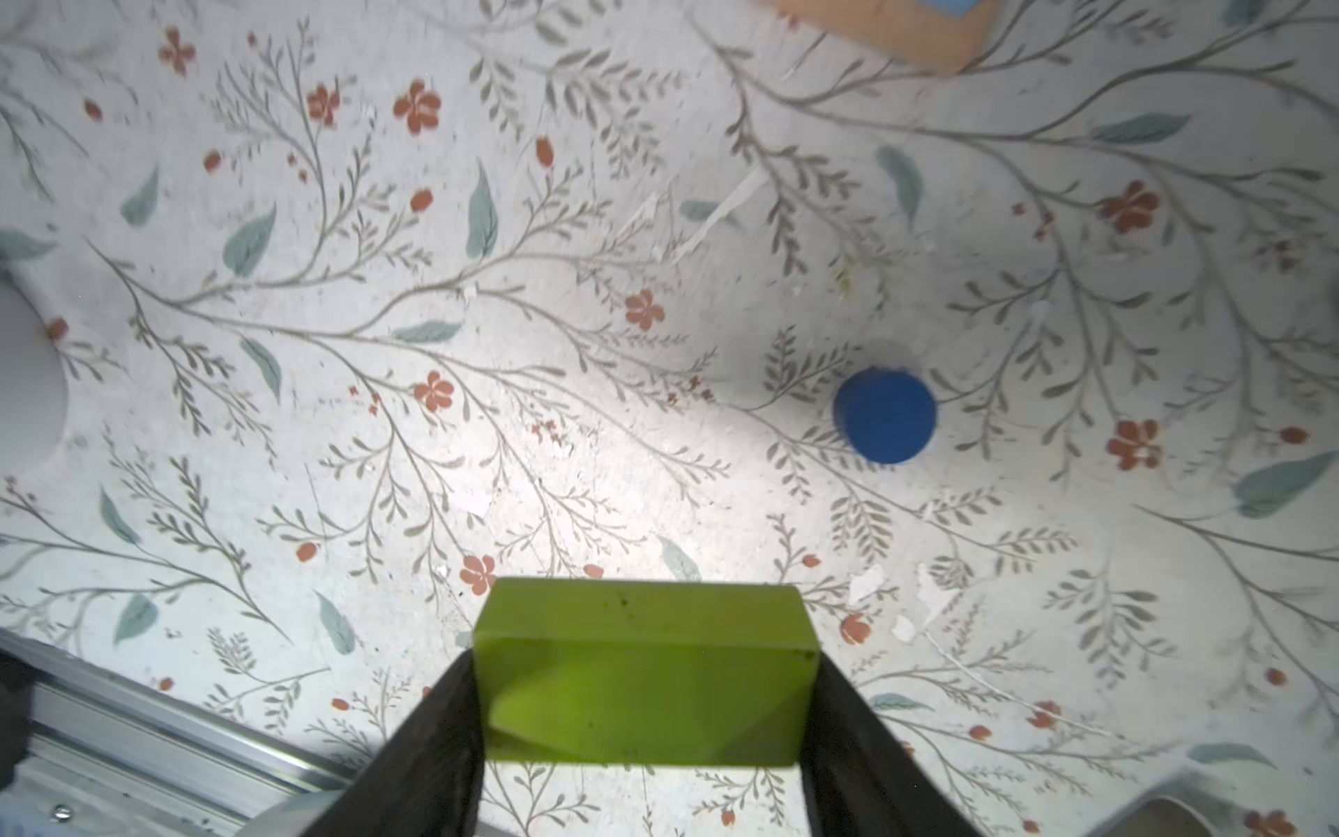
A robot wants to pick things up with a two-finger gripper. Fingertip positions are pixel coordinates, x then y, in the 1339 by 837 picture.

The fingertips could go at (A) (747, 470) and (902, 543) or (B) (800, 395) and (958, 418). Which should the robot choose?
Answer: B

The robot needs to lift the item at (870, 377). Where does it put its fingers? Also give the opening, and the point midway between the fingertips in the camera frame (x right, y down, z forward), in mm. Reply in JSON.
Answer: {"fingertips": [[841, 477], [916, 342]], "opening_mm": 51, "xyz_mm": [83, 1, 168]}

